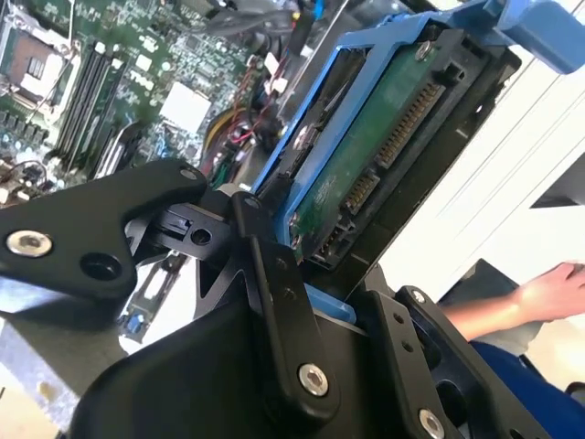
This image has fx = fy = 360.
| d(the spot at pixel column 255, row 287, the spot at pixel column 149, row 109) (inches) | 15.4 |
| distance from camera to the spot at pixel column 312, row 369 (inches) | 2.7 |
| camera depth of the spot at pixel column 255, row 287 (inches) | 3.3 |
| foreground pick, the spot at pixel column 149, row 109 vs the spot at pixel column 497, row 242 | spot at pixel column 149, row 109 |
